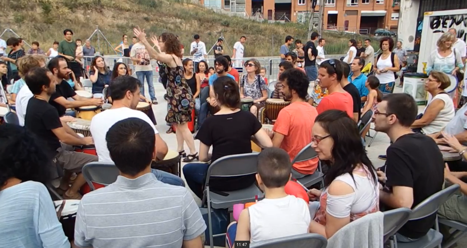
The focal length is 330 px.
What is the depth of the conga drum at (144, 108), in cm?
509.8
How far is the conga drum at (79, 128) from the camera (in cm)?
402.7
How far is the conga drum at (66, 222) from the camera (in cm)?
201.8
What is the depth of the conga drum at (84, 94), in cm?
578.5
